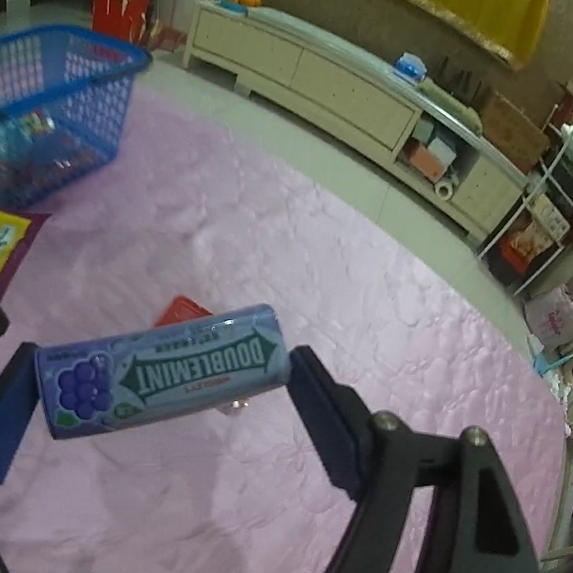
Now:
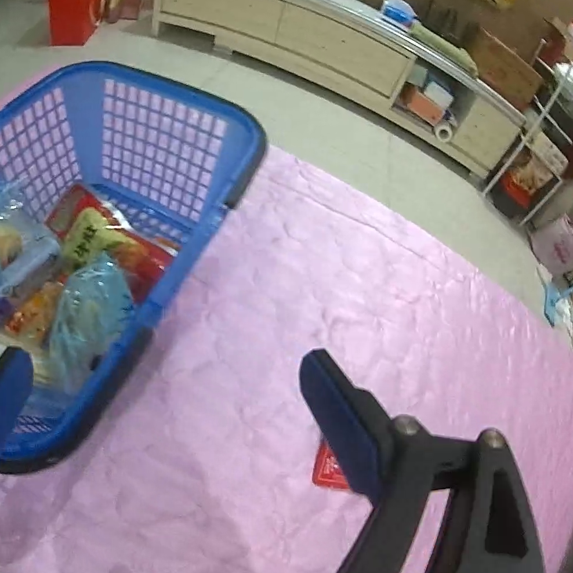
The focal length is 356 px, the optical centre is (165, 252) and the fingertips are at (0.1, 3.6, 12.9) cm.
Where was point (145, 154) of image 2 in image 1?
[88, 92]
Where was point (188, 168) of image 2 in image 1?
[112, 100]
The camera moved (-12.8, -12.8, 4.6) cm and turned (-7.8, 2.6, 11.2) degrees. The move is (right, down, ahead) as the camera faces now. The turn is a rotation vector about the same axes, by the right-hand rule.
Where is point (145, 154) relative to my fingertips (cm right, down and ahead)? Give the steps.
In image 1: (88, 92)
Lens distortion: too large to triangulate
Depth ~ 29.6 cm
Right of the camera ~ -1.7 cm
Down from the camera ~ -8.4 cm
From the fingertips = (right, down, depth) - fingertips = (-1.7, -8.4, 29.6) - (0.1, 3.6, 12.9) = (-1.8, -12.0, 16.7) cm
If I closed now, would that point be between the fingertips? no
